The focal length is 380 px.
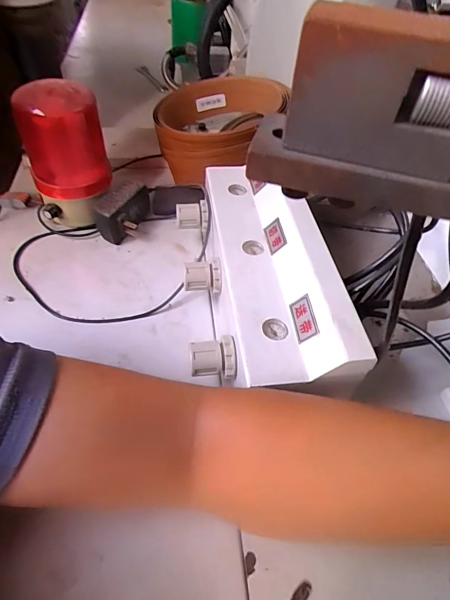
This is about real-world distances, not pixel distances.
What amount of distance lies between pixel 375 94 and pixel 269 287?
9.11 inches

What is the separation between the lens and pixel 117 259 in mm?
478

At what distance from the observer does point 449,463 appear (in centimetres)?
20.0

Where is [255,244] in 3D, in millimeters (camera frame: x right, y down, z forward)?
(30, -56, 386)

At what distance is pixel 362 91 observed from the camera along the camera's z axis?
119 mm

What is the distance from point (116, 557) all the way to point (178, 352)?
181 mm

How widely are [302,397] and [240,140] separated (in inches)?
14.71

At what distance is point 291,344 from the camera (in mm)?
306

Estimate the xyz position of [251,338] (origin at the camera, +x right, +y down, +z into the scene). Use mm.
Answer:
(21, 31, 312)

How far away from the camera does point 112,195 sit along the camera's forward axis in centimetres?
46.9

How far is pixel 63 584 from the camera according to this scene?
263mm

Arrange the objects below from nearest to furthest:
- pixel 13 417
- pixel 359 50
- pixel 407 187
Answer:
pixel 359 50, pixel 407 187, pixel 13 417

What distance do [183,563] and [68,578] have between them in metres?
0.079

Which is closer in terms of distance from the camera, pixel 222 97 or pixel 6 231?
pixel 6 231

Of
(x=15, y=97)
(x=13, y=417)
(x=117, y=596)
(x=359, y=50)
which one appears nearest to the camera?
(x=359, y=50)

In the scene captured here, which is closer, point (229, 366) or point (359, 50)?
point (359, 50)

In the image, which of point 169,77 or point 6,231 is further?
point 169,77

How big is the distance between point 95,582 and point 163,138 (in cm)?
50.3

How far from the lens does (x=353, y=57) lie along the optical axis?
11.2 centimetres

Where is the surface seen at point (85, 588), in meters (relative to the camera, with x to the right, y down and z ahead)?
(-0.096, 0.198, 0.264)

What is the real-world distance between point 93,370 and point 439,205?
22.6cm

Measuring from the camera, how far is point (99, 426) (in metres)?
0.230

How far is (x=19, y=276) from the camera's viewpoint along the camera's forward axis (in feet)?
1.444
